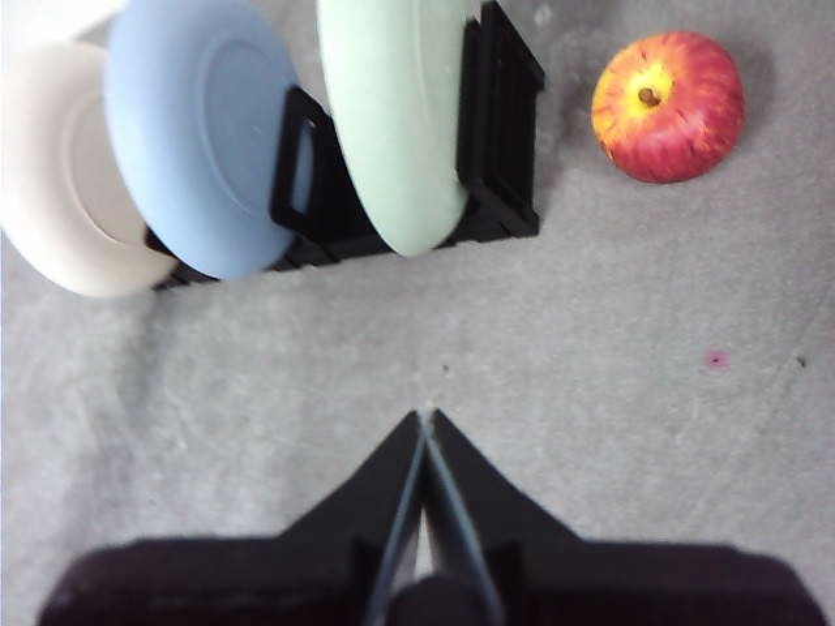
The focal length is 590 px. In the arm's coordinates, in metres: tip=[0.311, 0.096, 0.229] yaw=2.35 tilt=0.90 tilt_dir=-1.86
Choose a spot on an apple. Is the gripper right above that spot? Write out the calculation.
Apple: at (668, 104)
Going straight down, the gripper lands at: (638, 499)
Error right in the picture ≈ 0.051 m
Error up in the picture ≈ 0.175 m
Picture right, in the arm's axes = (cos(yaw), sin(yaw)) = (cos(2.35), sin(2.35)) = (-0.703, 0.711)
Picture up, in the arm's axes = (-sin(yaw), cos(yaw)) = (-0.711, -0.703)
Move = error right × picture right + error up × picture up = 0.051 × (-0.703, 0.711) + 0.175 × (-0.711, -0.703) = (-0.160, -0.087) m
Goal = tip + move = (0.311, 0.096) + (-0.160, -0.087) = (0.151, 0.009) m
Length of the move = √((-0.160)² + (-0.087)²) = 0.182 m
Lined up (within 0.02 m)? 0.182 ≥ 0.02, so no
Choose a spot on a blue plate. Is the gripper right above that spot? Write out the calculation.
Blue plate: at (201, 74)
Going straight down, the gripper lands at: (638, 499)
Error right in the picture ≈ -0.182 m
Error up in the picture ≈ 0.228 m
Picture right, in the arm's axes = (cos(yaw), sin(yaw)) = (cos(2.35), sin(2.35)) = (-0.703, 0.711)
Picture up, in the arm's axes = (-sin(yaw), cos(yaw)) = (-0.711, -0.703)
Move = error right × picture right + error up × picture up = -0.182 × (-0.703, 0.711) + 0.228 × (-0.711, -0.703) = (-0.034, -0.290) m
Goal = tip + move = (0.311, 0.096) + (-0.034, -0.290) = (0.277, -0.194) m
Length of the move = √((-0.034)² + (-0.290)²) = 0.292 m
Lined up (within 0.02 m)? 0.292 ≥ 0.02, so no
